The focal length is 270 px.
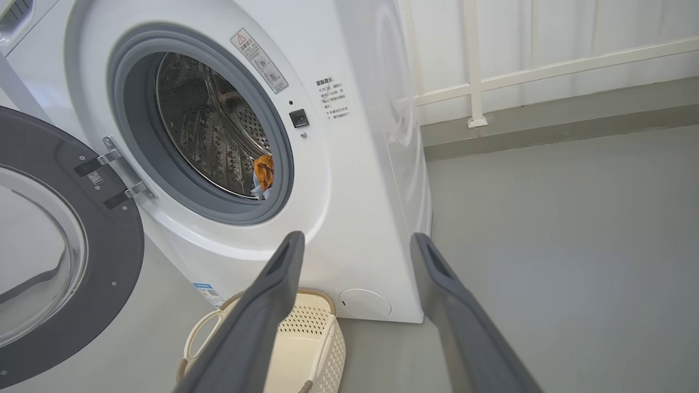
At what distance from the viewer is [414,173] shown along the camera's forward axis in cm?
55.1

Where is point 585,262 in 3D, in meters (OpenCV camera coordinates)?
(0.465, 0.139, 0.514)

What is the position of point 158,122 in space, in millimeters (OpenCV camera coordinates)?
(-354, -130, 491)

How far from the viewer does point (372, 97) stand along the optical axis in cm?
33.6

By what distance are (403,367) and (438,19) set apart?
1.005 meters

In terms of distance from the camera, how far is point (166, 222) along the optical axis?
0.556 m

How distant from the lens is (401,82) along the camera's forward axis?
1.660 ft

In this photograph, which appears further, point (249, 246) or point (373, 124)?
point (249, 246)

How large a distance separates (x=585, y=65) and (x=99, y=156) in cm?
133.0

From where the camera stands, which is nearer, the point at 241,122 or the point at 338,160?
the point at 338,160

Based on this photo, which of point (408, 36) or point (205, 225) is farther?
point (408, 36)

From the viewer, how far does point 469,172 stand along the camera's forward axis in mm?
910

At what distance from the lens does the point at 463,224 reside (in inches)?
28.24

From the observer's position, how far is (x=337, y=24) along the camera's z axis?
26.8 centimetres

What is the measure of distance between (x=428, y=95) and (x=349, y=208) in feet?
2.598

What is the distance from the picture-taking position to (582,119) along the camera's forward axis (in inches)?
32.91

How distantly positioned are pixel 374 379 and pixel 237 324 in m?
0.508

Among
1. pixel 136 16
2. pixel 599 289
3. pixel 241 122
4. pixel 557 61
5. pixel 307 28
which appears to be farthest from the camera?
pixel 557 61

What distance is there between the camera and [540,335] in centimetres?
43.7

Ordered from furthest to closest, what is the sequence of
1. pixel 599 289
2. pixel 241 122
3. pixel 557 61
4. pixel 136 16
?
pixel 557 61 → pixel 241 122 → pixel 599 289 → pixel 136 16

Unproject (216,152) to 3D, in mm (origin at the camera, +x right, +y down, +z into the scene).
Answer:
(-313, -96, 633)

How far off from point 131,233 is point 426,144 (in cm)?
91.3

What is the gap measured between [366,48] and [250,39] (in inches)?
5.43
